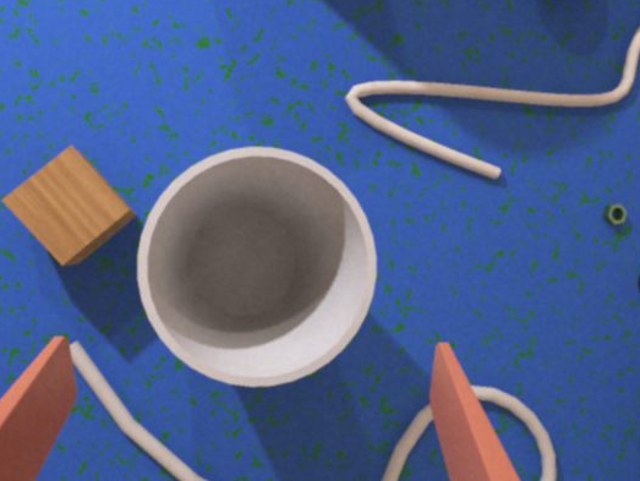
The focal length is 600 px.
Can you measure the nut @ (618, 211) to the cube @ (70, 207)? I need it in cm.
approx. 26.4 centimeters

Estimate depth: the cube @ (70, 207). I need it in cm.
approx. 22.9 centimeters

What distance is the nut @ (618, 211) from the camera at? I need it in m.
approx. 0.313 meters

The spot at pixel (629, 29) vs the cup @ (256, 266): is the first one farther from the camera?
yep

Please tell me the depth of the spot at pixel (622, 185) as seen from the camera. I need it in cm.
approx. 31.7 centimeters

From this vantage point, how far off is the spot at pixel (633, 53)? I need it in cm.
approx. 31.3 centimeters

